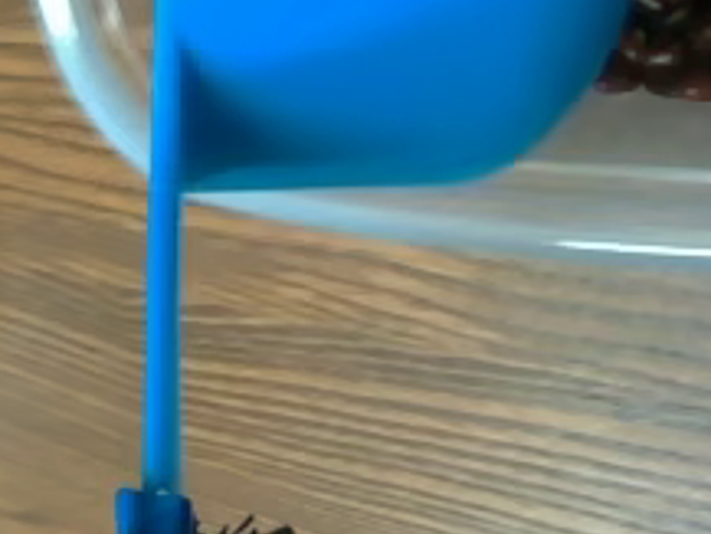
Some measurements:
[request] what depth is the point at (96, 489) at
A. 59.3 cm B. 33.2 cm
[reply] B. 33.2 cm
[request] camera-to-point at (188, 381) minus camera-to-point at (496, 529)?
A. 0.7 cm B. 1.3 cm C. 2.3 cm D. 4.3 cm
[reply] D. 4.3 cm
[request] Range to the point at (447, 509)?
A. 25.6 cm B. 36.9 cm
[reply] A. 25.6 cm
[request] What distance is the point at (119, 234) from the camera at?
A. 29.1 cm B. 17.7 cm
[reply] A. 29.1 cm
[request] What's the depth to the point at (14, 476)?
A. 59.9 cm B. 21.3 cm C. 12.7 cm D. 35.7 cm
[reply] D. 35.7 cm
